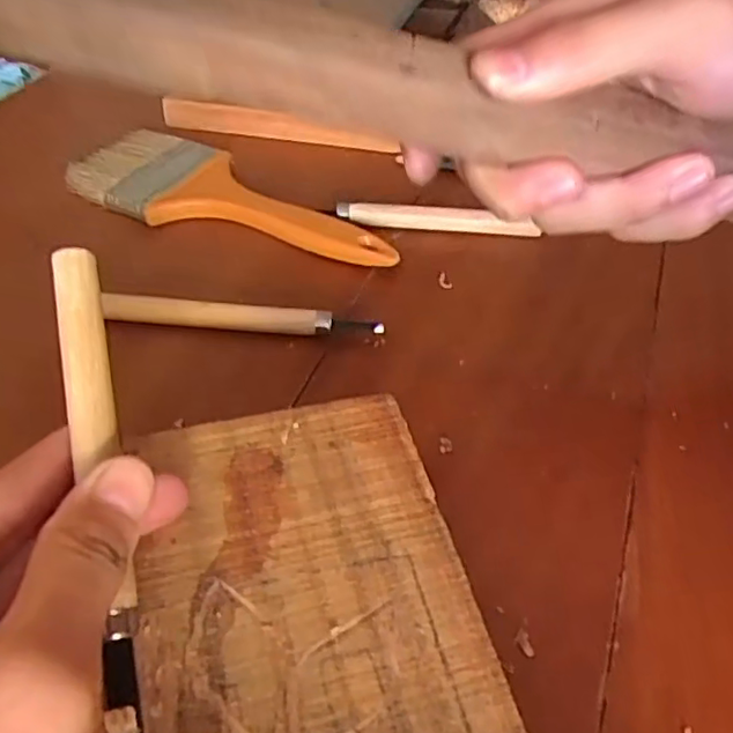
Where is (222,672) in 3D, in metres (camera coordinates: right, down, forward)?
(-0.035, 0.075, 0.169)

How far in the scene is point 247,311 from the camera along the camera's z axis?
0.305 metres

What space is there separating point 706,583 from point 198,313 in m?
0.225

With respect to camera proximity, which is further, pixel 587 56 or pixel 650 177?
pixel 650 177

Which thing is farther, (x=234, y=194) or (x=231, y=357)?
(x=234, y=194)

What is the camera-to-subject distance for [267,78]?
0.670 feet

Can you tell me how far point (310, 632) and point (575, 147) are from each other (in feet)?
0.545

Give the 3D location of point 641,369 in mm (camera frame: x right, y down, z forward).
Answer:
(118, 1, 298)

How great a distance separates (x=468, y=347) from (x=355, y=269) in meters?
0.074

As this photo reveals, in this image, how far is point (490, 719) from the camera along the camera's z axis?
163 millimetres

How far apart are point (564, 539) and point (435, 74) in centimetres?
15.9

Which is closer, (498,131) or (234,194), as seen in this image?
(498,131)

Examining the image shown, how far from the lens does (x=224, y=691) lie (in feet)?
0.544

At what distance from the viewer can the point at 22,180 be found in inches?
15.18

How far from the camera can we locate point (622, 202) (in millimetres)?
225

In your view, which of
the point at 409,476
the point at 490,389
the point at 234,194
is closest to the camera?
the point at 409,476

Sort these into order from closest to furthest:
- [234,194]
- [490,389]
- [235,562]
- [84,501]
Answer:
[84,501] → [235,562] → [490,389] → [234,194]

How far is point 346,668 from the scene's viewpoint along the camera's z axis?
0.559 ft

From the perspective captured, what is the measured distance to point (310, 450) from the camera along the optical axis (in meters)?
0.217

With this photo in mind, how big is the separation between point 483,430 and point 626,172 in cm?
10.8

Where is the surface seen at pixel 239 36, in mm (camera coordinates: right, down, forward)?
(-36, -94, 196)

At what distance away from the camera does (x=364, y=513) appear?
201 mm

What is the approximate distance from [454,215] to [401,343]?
91 mm
